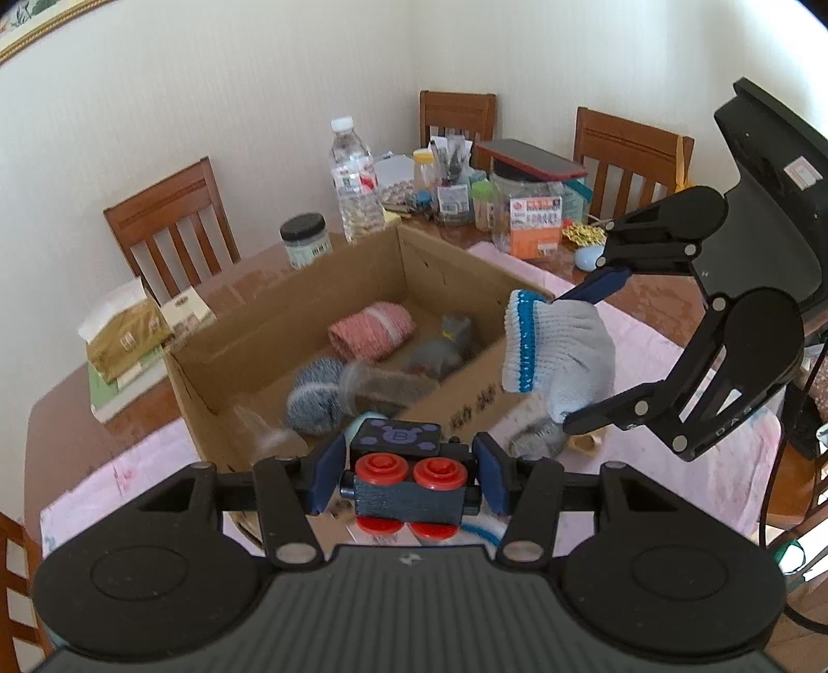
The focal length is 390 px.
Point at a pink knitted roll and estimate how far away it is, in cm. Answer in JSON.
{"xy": [370, 337], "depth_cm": 40.5}
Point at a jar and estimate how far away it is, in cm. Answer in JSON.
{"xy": [305, 240], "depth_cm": 54.4}
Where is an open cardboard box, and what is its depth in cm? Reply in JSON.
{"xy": [290, 289], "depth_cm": 38.6}
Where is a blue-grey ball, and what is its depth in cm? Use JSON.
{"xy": [313, 404], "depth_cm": 33.4}
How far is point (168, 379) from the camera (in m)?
0.45
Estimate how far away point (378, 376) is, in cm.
34.0
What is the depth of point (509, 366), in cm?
21.0
